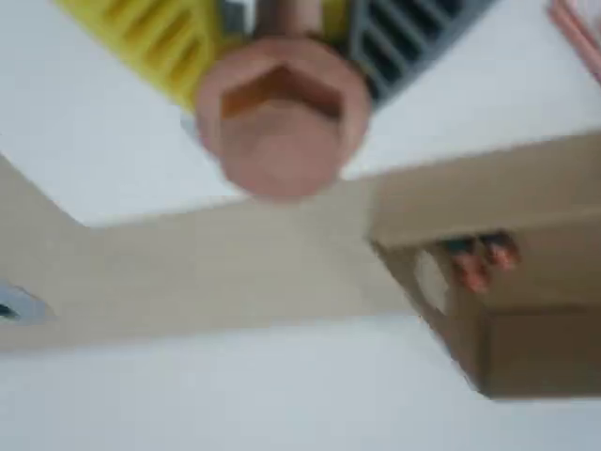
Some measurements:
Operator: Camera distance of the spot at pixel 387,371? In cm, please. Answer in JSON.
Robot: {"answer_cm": 40.4}
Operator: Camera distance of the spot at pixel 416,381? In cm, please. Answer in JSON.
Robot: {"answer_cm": 40.0}
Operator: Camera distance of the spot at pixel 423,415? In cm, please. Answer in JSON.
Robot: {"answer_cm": 39.7}
